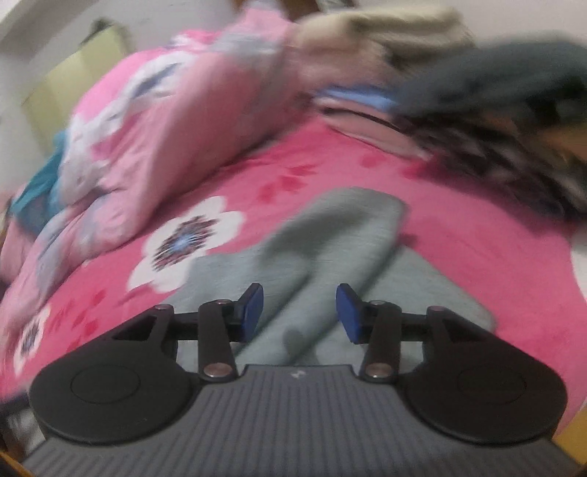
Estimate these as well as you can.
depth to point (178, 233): 47 cm
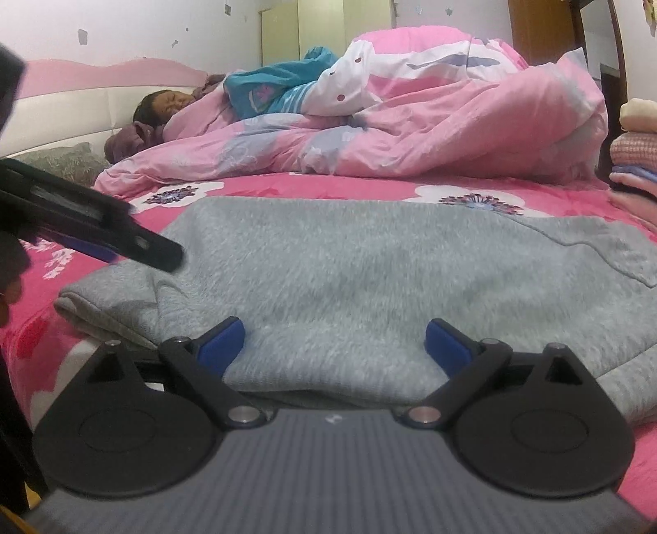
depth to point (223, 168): 71 cm
